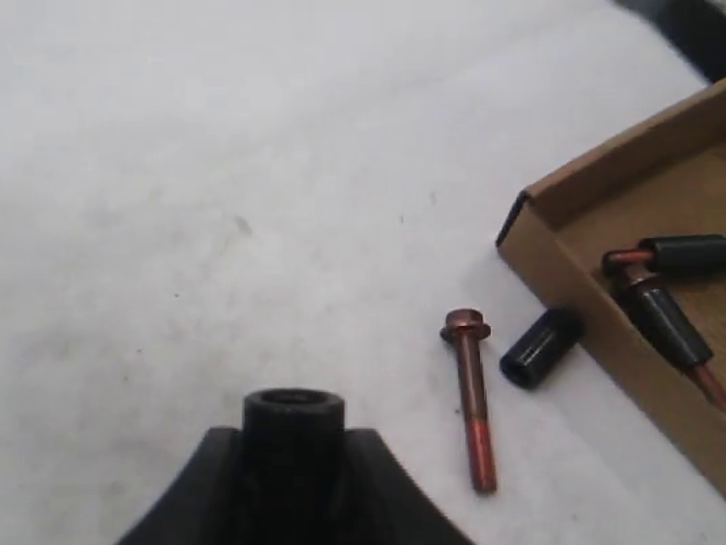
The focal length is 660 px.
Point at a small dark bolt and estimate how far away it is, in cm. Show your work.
Location: (465, 327)
Opposite edges: (464, 308), (472, 481)
Apparent size = sqrt((472 - 464)^2 + (481 - 308)^2) = 173 px
True size: about 6.8 cm
Distance = focal length * true size / apparent size = 660 * 6.8 / 173 = 25.9 cm
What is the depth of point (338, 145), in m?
0.335
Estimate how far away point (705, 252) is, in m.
0.293
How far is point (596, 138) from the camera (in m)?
0.344
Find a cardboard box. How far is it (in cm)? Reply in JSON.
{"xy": [655, 181], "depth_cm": 33.0}
